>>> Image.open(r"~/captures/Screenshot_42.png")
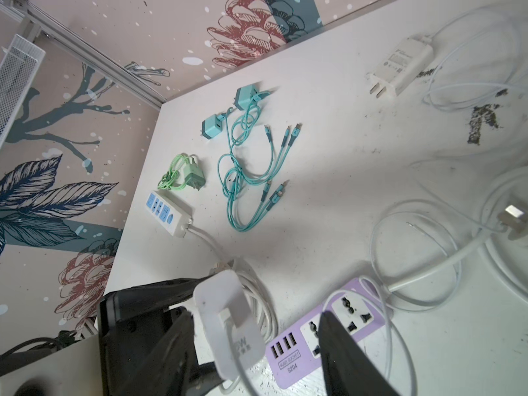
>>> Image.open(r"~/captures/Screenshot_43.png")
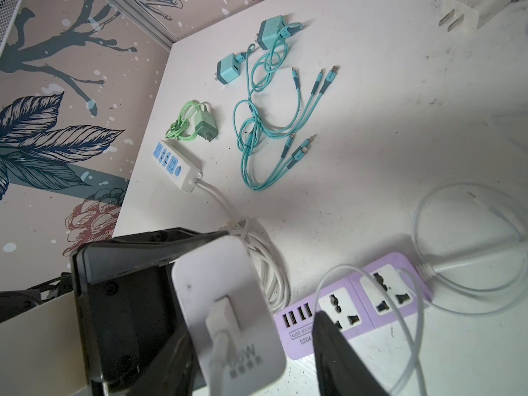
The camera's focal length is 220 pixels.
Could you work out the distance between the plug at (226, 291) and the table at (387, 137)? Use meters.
0.267 m.
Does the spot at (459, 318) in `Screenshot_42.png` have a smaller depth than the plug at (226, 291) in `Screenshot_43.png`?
No.
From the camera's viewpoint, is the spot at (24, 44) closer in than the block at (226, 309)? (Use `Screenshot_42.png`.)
No.
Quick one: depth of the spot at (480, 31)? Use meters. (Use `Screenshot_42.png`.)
0.276 m.
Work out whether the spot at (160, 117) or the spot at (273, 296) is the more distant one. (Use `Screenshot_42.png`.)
The spot at (160, 117).
